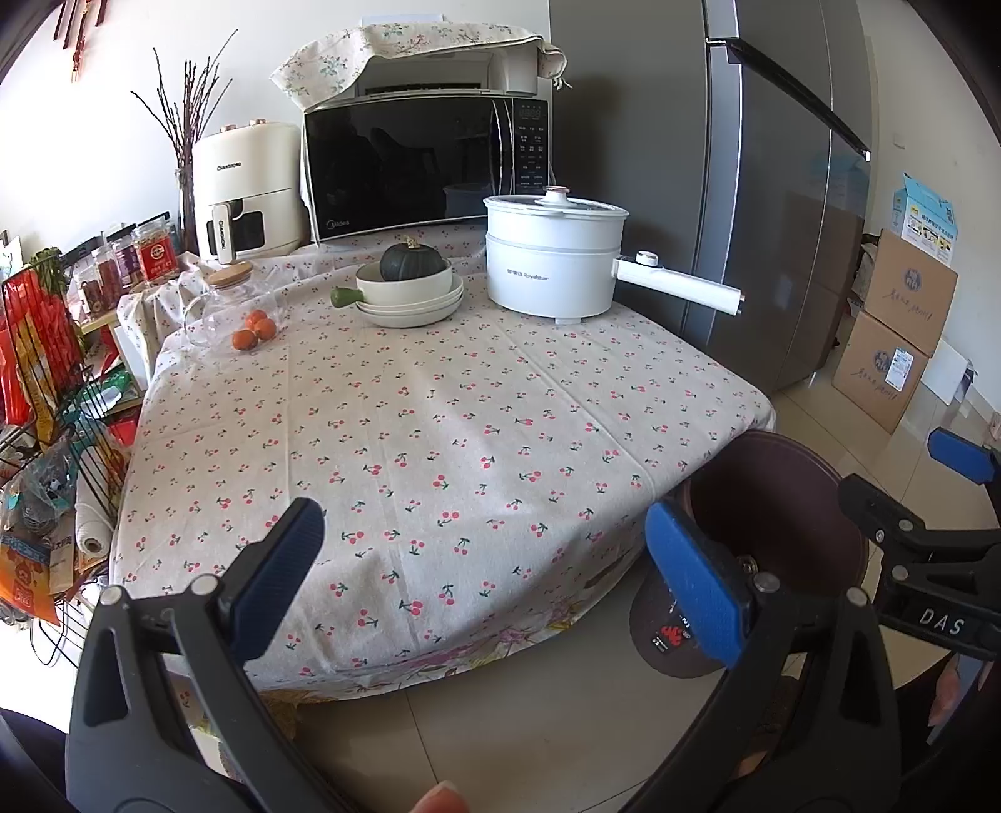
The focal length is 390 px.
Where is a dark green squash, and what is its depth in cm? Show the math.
Pixel: (405, 261)
Opposite edges: (379, 263), (439, 253)
Size in pixels = sqrt((439 - 379)**2 + (263 - 253)**2) = 61 px
Real size ~ 9.2 cm
Depth = focal length * real size / size in pixels = 390 * 9.2 / 61 = 58.8 cm
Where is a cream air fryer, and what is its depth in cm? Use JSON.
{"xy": [248, 204], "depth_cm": 56.6}
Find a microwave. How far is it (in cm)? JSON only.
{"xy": [387, 159], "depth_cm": 55.9}
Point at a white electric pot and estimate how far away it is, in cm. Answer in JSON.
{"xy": [554, 249], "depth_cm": 50.8}
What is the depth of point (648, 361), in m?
0.481
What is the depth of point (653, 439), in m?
0.349
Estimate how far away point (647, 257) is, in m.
0.514
